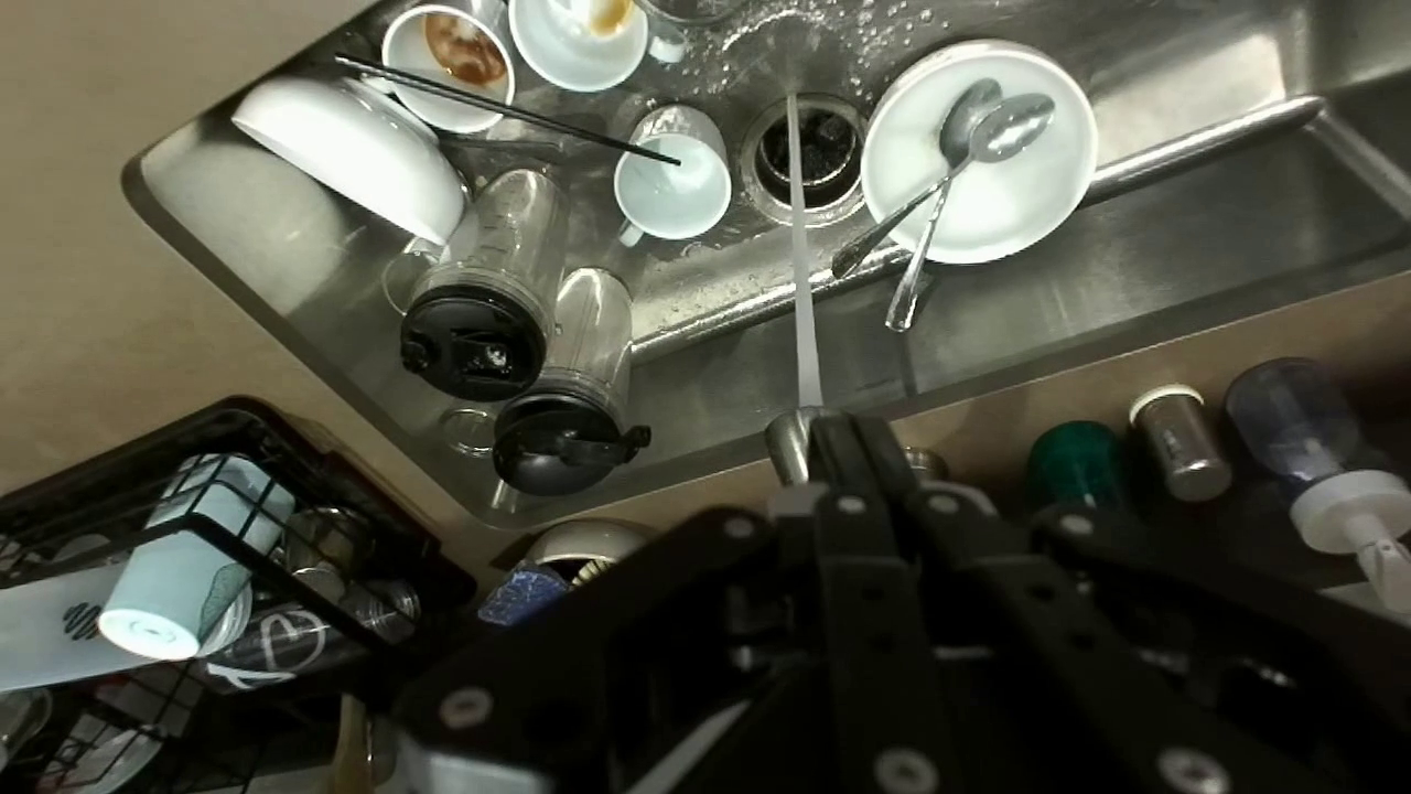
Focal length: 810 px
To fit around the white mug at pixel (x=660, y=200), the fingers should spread 8.6cm.
